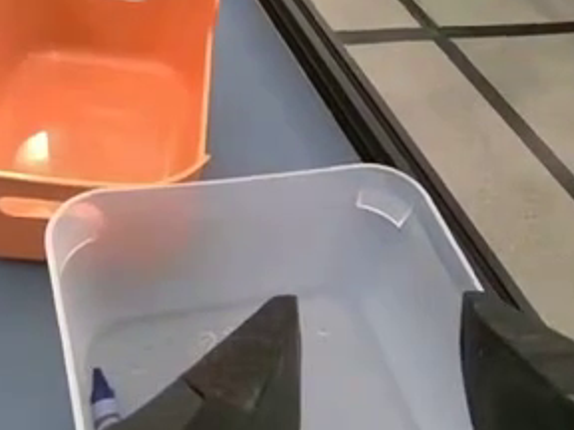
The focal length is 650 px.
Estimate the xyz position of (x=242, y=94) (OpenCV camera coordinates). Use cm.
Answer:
(-2.4, -6.5, 35.5)

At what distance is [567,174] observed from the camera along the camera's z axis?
178.5 cm

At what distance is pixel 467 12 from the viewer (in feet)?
7.623

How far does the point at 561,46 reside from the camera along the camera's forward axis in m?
2.285

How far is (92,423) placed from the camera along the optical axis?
20.4cm

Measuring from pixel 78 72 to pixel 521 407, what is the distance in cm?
30.4

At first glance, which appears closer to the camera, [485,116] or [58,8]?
[58,8]

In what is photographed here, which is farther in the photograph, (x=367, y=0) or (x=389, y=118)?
(x=367, y=0)

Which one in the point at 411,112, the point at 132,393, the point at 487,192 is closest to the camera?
the point at 132,393

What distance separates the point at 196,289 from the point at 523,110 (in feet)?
6.287

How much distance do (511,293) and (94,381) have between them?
167 millimetres

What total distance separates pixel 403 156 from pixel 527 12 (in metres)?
2.382

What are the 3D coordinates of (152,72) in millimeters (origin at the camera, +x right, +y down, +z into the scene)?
(-70, -74, 343)

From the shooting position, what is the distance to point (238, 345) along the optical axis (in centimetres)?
8.5

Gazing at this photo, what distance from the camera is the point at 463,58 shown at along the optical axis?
2.096m

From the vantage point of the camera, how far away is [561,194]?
1.716 meters

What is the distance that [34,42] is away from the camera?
327 mm

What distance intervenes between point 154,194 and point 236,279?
55 millimetres

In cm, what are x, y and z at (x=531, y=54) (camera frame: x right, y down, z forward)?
(84.1, -55.1, 220.8)

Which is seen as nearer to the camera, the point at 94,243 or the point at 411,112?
the point at 94,243

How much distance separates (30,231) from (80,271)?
0.129 feet

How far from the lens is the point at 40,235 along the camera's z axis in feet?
0.763

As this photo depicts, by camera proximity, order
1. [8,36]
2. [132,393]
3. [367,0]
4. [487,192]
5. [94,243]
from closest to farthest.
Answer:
[94,243] → [132,393] → [8,36] → [487,192] → [367,0]
